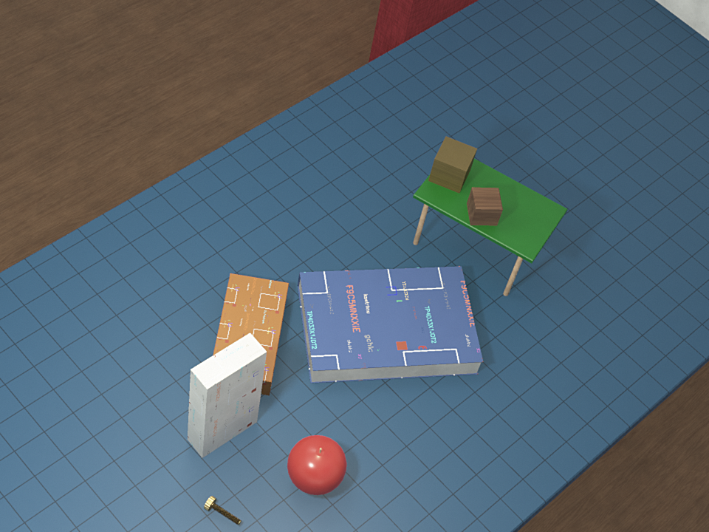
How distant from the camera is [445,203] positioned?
178.2 cm

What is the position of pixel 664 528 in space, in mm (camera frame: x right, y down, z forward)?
(605, 513, 2389)

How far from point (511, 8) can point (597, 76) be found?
21.0 centimetres

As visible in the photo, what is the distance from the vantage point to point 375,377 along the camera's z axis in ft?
5.65

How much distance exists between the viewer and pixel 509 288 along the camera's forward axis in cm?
182.6

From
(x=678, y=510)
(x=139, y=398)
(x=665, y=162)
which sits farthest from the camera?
(x=678, y=510)

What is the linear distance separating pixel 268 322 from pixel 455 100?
583 mm

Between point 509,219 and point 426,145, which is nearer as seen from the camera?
point 509,219

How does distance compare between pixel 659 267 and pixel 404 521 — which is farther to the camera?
pixel 659 267

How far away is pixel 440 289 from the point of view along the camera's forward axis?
179.0 centimetres

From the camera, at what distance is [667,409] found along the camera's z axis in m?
2.55

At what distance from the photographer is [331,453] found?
5.157ft

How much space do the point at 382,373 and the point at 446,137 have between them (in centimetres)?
35.9

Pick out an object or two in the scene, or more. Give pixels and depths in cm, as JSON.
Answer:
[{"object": "block", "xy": [452, 164], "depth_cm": 176.1}, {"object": "book", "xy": [388, 324], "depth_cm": 174.1}]

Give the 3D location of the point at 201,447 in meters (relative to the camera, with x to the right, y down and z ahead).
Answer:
(-0.201, 0.237, 1.601)

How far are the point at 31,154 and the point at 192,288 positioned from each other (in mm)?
1102

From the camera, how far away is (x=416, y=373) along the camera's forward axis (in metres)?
1.73

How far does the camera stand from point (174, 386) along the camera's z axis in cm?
167.8
